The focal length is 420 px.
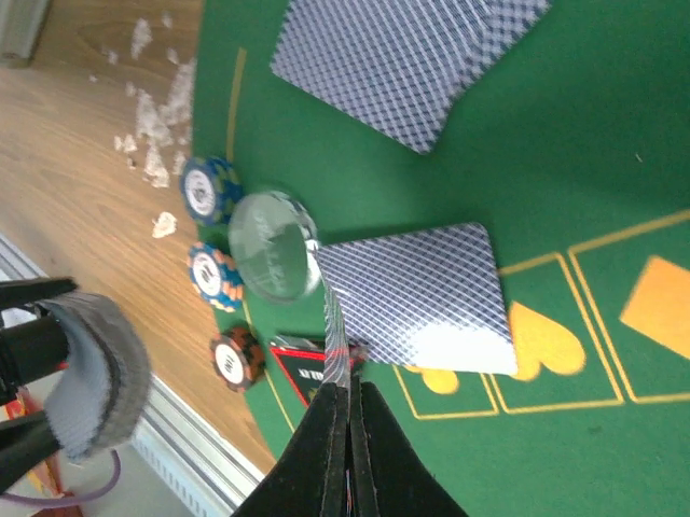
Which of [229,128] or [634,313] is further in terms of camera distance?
[229,128]

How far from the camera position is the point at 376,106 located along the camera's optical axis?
16.2 centimetres

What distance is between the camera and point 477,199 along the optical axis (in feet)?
0.505

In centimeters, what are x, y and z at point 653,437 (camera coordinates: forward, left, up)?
(13.8, -10.1, -5.9)

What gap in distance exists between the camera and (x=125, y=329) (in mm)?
150

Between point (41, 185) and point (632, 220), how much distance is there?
0.505 m

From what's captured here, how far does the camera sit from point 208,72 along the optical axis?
22.6cm

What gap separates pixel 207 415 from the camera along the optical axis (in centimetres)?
33.3

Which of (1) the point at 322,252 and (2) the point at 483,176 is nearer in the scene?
(2) the point at 483,176

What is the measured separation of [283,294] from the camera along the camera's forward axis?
0.222 metres

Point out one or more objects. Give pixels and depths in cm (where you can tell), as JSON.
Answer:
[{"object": "clear round disc", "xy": [272, 243]}, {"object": "single card", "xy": [337, 318]}, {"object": "red-triangle token", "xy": [300, 363], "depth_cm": 22.4}, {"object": "face-down card", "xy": [416, 296], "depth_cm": 17.7}]

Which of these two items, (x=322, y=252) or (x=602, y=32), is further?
(x=322, y=252)

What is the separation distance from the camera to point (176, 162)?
269mm

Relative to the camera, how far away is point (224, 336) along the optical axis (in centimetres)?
25.8

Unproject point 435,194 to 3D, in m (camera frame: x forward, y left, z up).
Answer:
(0.164, -0.034, 0.026)

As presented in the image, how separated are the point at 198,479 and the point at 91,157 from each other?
0.294m

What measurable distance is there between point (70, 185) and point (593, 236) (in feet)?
1.381

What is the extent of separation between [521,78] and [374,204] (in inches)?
2.88
